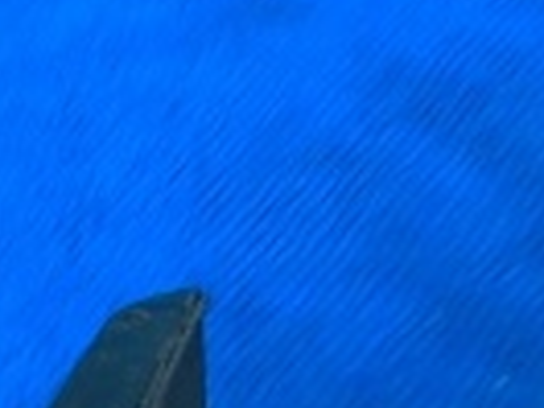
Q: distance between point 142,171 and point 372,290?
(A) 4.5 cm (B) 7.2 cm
A
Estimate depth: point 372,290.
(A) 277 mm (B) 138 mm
B
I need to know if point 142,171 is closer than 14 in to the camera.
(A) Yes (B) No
A
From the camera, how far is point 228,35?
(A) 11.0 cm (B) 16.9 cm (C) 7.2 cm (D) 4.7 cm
B
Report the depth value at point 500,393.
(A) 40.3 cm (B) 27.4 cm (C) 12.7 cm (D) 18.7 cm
C
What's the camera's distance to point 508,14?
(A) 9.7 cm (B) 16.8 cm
B
